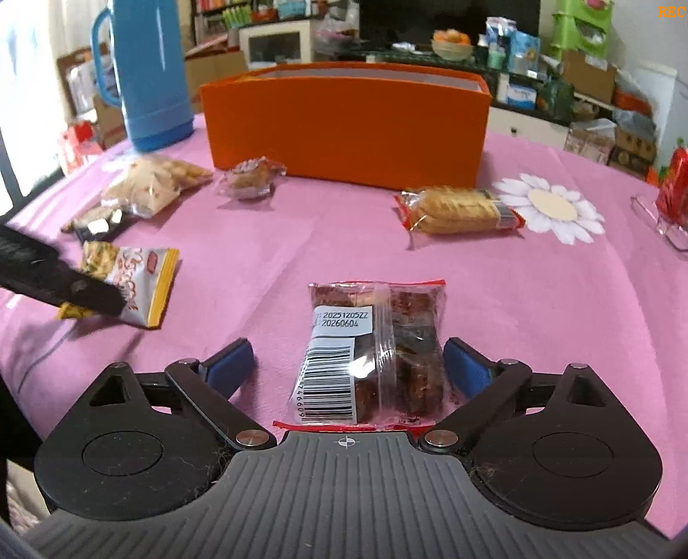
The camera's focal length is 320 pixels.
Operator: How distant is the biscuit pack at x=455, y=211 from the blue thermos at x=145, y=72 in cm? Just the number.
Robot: 50.0
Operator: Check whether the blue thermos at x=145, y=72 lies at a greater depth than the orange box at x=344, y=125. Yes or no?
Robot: Yes.
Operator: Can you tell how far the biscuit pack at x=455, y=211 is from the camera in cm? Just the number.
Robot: 22.5
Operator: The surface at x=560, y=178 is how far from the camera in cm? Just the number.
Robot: 33.9
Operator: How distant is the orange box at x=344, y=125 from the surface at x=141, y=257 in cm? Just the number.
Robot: 19.4
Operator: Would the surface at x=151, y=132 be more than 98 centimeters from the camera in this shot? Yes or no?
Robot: No.
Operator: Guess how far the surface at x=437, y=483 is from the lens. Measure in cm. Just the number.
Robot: 4.5
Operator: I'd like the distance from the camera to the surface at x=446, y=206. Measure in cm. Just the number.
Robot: 22.5
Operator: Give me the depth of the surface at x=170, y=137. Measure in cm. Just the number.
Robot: 43.2
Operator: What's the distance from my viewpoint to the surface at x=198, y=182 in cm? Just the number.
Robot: 30.2
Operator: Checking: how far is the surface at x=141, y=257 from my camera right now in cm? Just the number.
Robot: 18.1
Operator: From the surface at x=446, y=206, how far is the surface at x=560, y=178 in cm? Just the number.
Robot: 24.1
